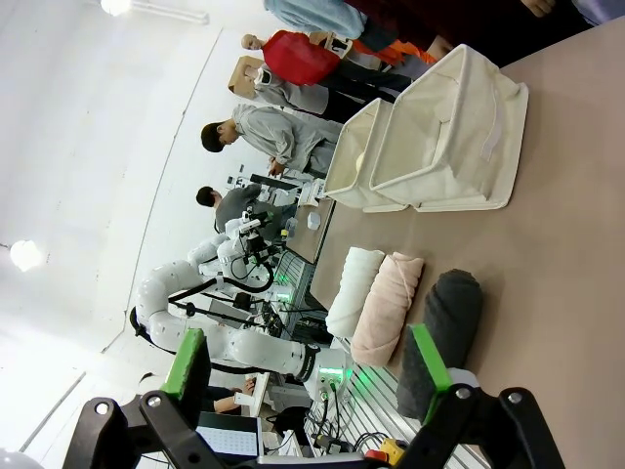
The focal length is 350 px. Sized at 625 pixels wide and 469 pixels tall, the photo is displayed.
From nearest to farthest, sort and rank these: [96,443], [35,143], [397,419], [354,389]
[96,443]
[397,419]
[354,389]
[35,143]

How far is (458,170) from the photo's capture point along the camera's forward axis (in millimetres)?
439

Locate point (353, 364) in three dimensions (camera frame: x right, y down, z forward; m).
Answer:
(0.124, 0.389, 1.067)

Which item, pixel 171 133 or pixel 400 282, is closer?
pixel 400 282

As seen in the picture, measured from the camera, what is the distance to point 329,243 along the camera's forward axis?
1251 millimetres

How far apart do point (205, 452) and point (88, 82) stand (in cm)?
592.1

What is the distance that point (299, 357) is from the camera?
1.090 meters

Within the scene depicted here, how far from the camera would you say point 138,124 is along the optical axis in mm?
4705

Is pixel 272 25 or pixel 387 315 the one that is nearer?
pixel 387 315

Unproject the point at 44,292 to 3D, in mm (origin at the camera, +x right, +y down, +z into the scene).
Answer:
(-4240, 807, 4400)

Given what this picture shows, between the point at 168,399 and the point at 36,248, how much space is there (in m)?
5.972

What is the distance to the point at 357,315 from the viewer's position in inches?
30.72

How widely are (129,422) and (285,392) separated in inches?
98.04

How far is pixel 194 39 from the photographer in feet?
15.321

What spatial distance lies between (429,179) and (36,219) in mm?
5797

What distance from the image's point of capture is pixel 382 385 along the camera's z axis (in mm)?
884

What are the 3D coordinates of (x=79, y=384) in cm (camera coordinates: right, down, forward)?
(-285.2, 174.3, 340.2)

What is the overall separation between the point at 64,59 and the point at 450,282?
605.7 cm

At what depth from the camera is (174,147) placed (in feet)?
16.283

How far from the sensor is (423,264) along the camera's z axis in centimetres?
64.1

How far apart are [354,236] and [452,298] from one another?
1.989 feet

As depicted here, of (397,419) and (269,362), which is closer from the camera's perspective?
(397,419)

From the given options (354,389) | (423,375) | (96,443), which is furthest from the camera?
(354,389)
